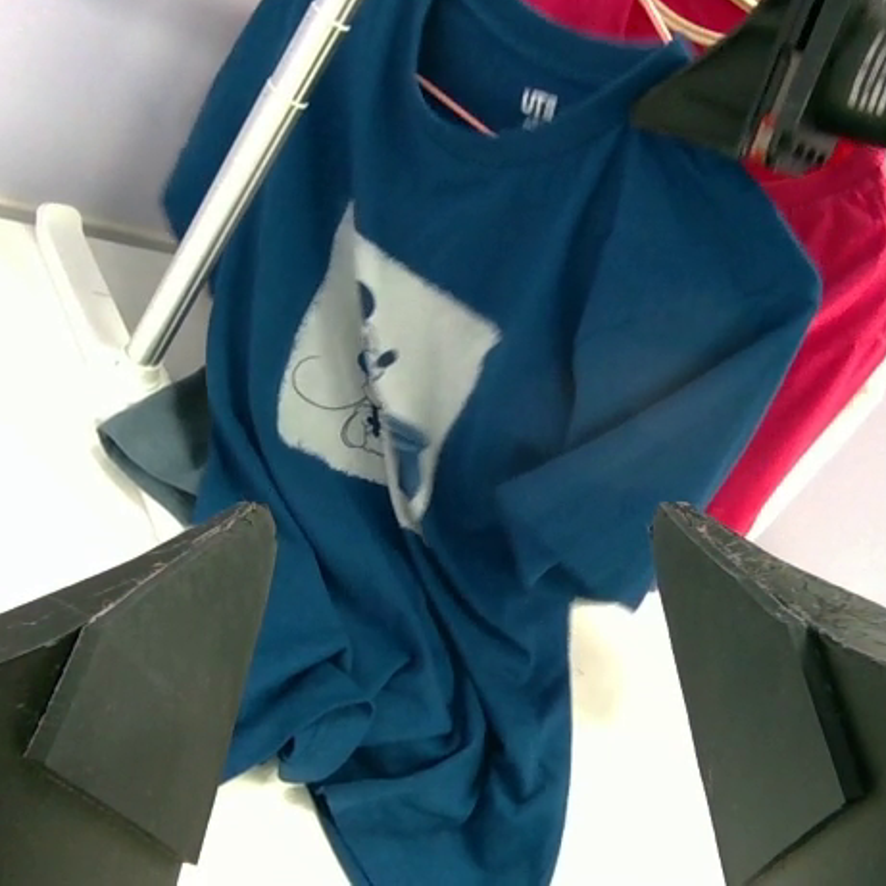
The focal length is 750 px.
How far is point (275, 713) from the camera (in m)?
0.393
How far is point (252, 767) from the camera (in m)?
0.409
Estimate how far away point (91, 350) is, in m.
0.522
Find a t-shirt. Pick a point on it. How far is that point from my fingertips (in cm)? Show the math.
Where the fingertips would meet: at (460, 517), depth ~ 14.9 cm
T-shirt: at (487, 346), depth ~ 48.9 cm
Forward = object depth - fingertip depth = 48.9 - 14.9 = 34.0 cm
Right of the fingertips ~ 0.4 cm
Down from the fingertips ~ -7.4 cm
Straight-line distance = sqrt(forward**2 + right**2 + down**2) = sqrt(34.0**2 + 0.4**2 + (-7.4)**2) = 34.8 cm
